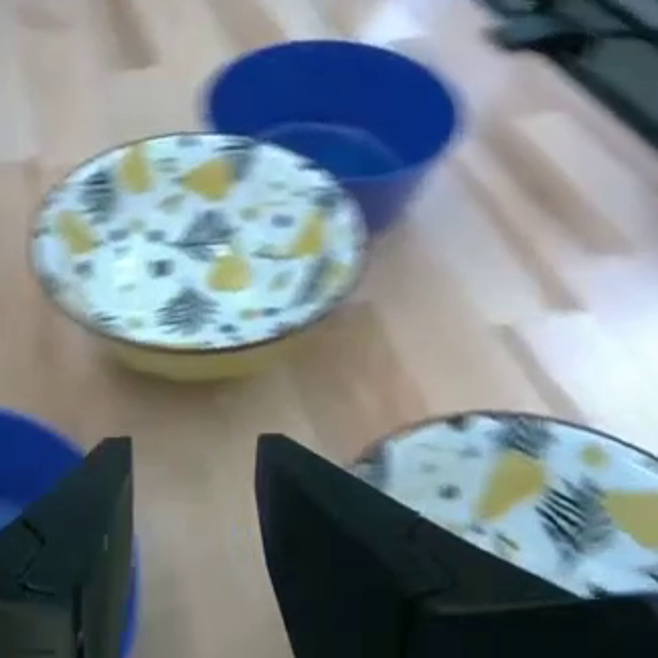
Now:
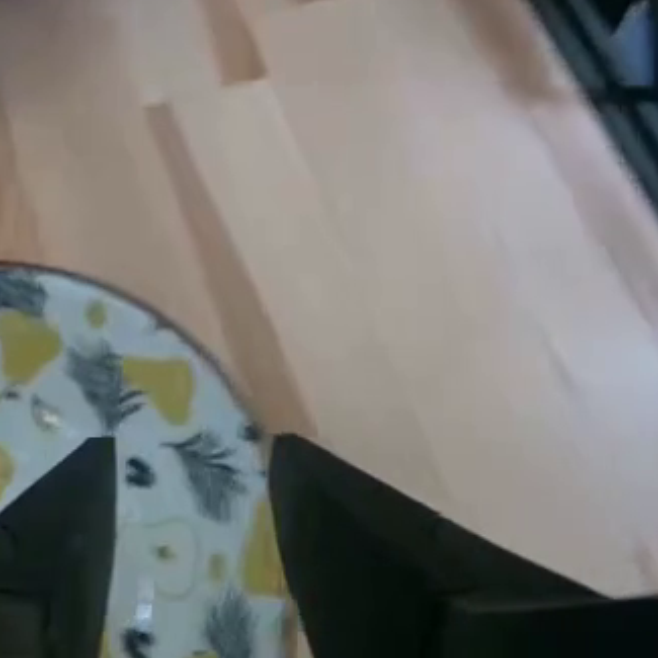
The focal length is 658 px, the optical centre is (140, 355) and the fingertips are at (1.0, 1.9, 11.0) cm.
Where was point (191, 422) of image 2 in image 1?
out of view
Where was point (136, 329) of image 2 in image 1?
[628, 466]
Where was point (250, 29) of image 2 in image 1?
[558, 275]
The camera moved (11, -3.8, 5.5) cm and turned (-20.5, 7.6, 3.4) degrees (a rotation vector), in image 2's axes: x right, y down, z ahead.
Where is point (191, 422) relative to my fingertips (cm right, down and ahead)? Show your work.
In image 1: out of view, so can't triangulate
Depth by eye: about 13.9 cm
Right of the camera = (x - centre x) * depth / focal length = (191 - 140) * 13.9 / 658 = 1.1 cm
Down from the camera = (y - centre y) * depth / focal length = (422 - 355) * 13.9 / 658 = 1.4 cm
From the fingertips = (right, down, depth) - fingertips = (1.1, 1.4, 13.9) - (1.0, 1.9, 11.0) = (0.1, -0.5, 2.9) cm
If I closed now, would that point be between the fingertips? no
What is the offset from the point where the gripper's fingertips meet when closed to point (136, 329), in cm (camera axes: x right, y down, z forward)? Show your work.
In image 1: (628, 466)
Lens distortion: small
With the camera's turn undone = (628, 466) rotated by (20.5, -7.6, -3.4) degrees = (507, 204)
Parallax in x = 507 - 136 = 371 px
Pixels from centre = 507 - 140 = 367 px
Depth = (focal length * move right - pixels from centre * move ahead) / parallax = (658 * 11 - 367 * 5.5) / 371 = (7238 - 2018.5) / 371 = 5219.5 / 371 = 14.1 cm
Right of the camera = (x - centre x) * depth / focal length = (136 - 140) * 14.1 / 658 = -0.1 cm
Down from the camera = (y - centre y) * depth / focal length = (329 - 355) * 14.1 / 658 = -0.6 cm
From the fingertips = (right, down, depth) - fingertips = (-0.1, -0.6, 14.1) - (1.0, 1.9, 11.0) = (-1.1, -2.5, 3.1) cm
If I closed now, would that point be between the fingertips? no
